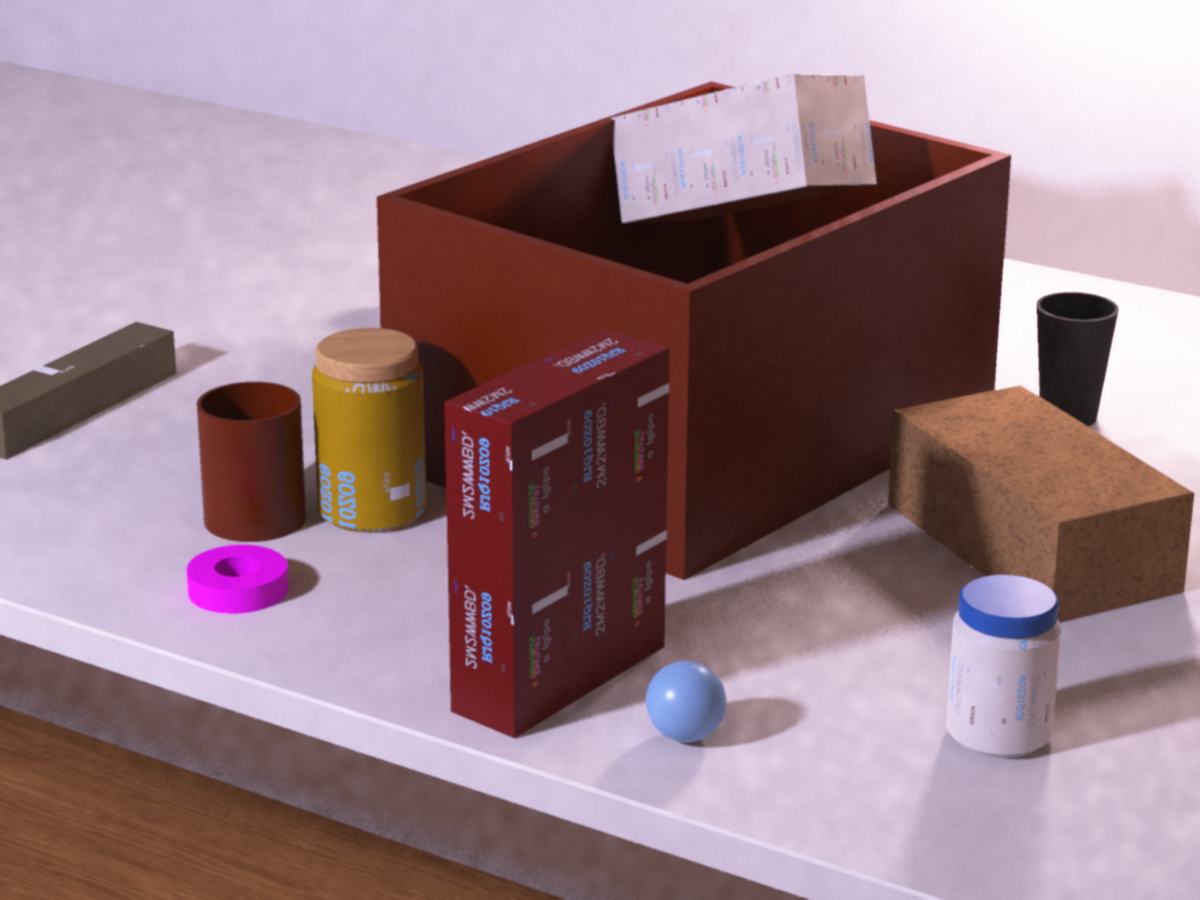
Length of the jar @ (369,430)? 15 centimeters.
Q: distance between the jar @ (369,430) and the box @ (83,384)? 33 centimeters.
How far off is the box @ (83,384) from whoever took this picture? 219 centimeters.
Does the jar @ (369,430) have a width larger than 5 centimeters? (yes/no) Yes.
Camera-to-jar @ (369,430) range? 197 centimeters.
